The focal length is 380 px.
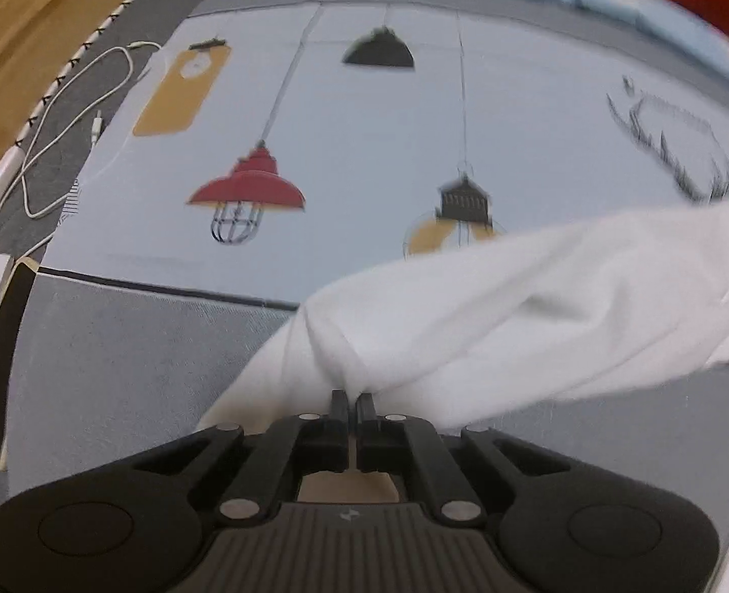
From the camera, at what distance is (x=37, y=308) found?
216 millimetres

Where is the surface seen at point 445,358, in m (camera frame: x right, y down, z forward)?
(0.036, 0.027, 0.165)

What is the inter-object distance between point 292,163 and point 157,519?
230 millimetres

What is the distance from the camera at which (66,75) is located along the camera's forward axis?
314 mm

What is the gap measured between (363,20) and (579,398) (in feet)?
1.199

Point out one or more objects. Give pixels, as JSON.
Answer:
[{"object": "sleeve", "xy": [514, 303]}, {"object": "white cable", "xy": [59, 137]}]

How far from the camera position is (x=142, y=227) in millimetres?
231

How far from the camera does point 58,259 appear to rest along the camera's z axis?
0.228 m

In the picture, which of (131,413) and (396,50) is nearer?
(131,413)

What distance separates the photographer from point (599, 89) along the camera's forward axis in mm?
263

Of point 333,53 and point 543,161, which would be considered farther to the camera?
point 333,53

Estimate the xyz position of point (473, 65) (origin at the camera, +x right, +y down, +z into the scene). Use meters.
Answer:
(0.094, -0.197, 0.271)

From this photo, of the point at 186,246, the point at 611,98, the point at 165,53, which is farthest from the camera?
the point at 165,53

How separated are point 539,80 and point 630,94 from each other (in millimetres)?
111

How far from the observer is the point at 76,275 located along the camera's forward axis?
0.223 metres

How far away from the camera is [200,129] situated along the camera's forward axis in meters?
0.258

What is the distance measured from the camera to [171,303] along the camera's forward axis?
0.213 m

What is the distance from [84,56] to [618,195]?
622mm
